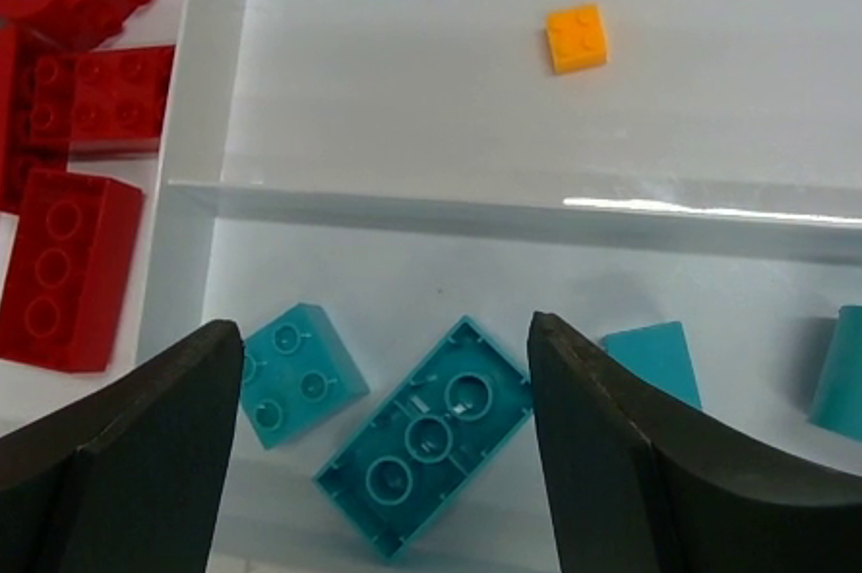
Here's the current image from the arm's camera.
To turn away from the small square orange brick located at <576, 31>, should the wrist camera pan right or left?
left
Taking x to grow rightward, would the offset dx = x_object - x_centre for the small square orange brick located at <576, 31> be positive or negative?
positive
